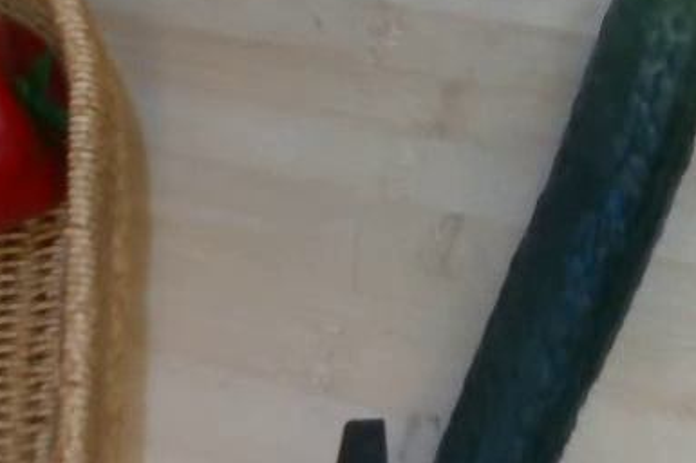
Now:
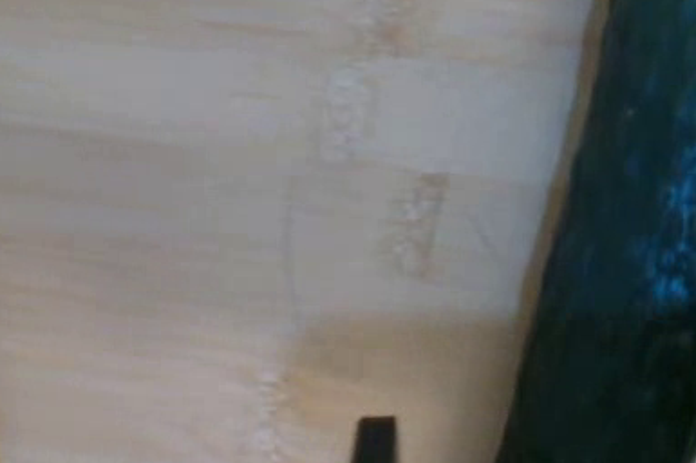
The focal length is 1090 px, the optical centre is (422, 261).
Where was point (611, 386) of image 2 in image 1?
[538, 327]
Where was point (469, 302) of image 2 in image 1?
[466, 295]
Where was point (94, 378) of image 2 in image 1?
[220, 319]
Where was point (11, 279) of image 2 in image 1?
[179, 252]
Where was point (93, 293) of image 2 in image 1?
[228, 266]
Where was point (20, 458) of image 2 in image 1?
[163, 365]
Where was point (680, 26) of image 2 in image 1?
[604, 125]
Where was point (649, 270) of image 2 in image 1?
[569, 262]
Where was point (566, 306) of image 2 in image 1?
[518, 281]
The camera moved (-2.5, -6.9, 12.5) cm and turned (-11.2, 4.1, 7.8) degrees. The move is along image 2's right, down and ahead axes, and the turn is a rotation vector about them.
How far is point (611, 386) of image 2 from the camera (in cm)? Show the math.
Match in image 1: (538, 327)
Lens distortion: small
Corrected for the turn = (538, 327) rotated by (11.2, -4.1, -7.8) degrees = (454, 103)
Shift in y = 103 − 386 = -283 px
Pixels from centre = 103 − 261 = -158 px
Depth = (focal length × move down − pixels from centre × move ahead) / shift = (1090 × (-6.9) − (-158) × 12.5) / (-283) = (-7521 − (-1975)) / (-283) = -5546 / (-283) = 19.6 cm
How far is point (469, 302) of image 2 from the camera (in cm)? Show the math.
Match in image 1: (466, 295)
Lens distortion: small
Corrected for the turn = (466, 295) rotated by (11.2, -4.1, -7.8) degrees = (378, 80)
Shift in y = 80 − 302 = -222 px
Pixels from centre = 80 − 261 = -181 px
Depth = (focal length × move down − pixels from centre × move ahead) / shift = (1090 × (-6.9) − (-181) × 12.5) / (-222) = (-7521 − (-2262.5)) / (-222) = -5258.5 / (-222) = 23.7 cm
